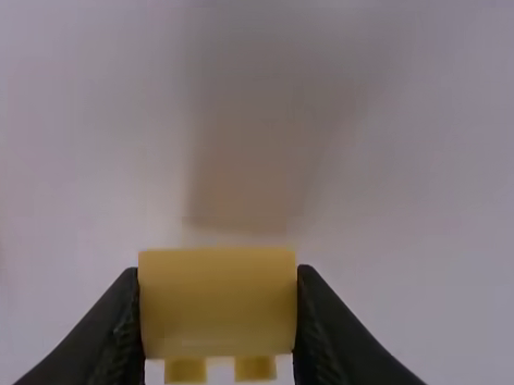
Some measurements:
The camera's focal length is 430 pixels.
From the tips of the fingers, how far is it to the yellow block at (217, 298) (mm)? ~11 mm
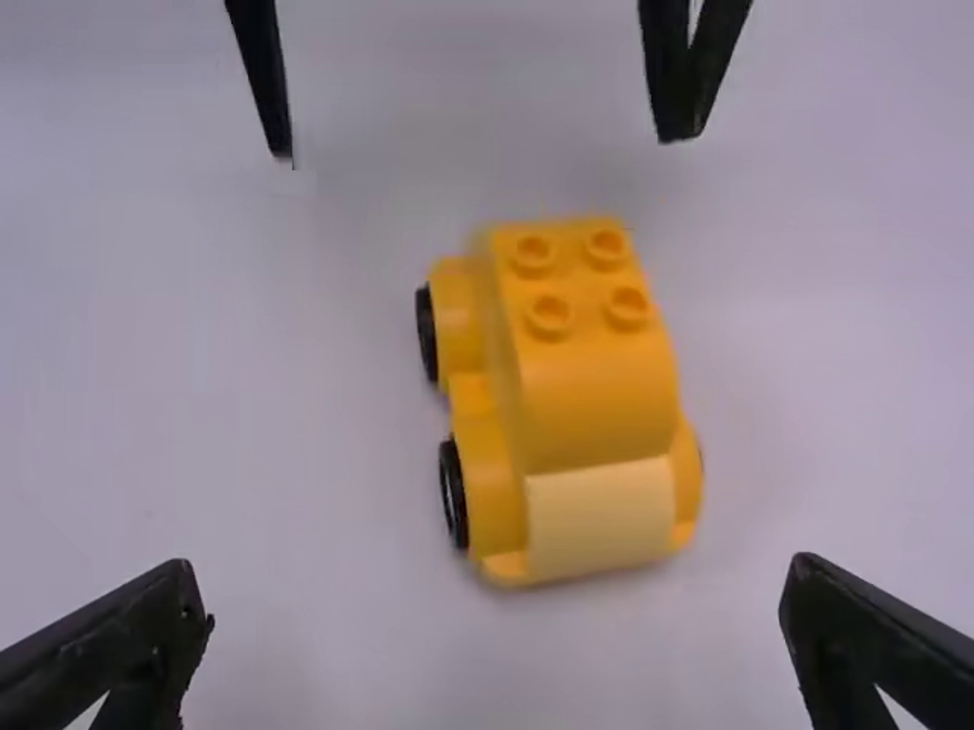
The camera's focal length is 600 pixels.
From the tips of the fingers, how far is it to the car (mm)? ~46 mm
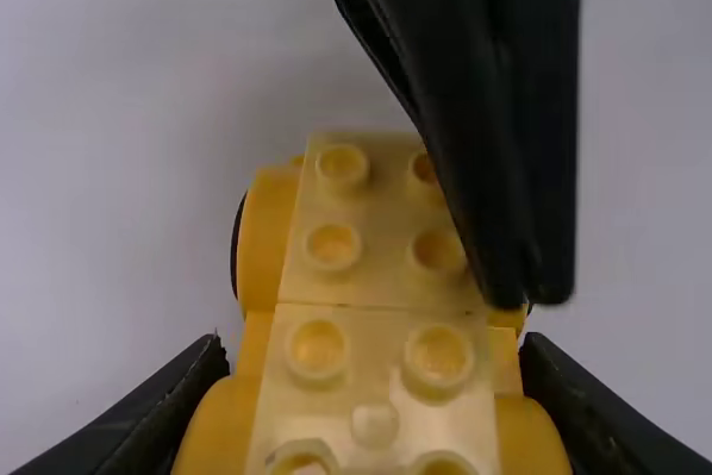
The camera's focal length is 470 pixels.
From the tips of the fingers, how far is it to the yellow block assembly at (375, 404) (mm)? ~33 mm
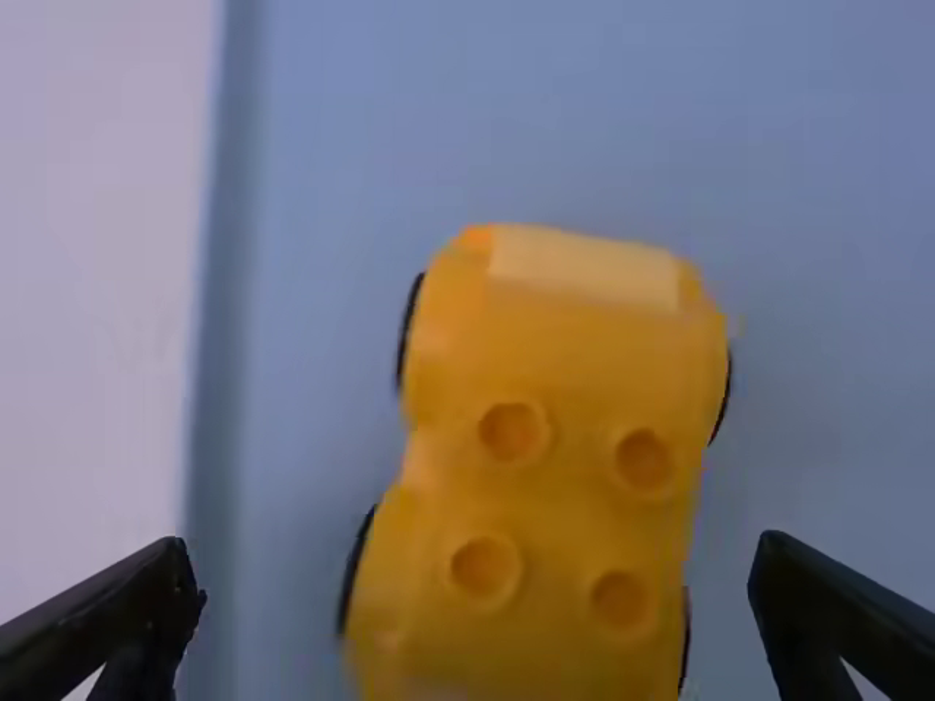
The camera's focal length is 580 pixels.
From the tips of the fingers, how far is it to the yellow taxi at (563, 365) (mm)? ~41 mm
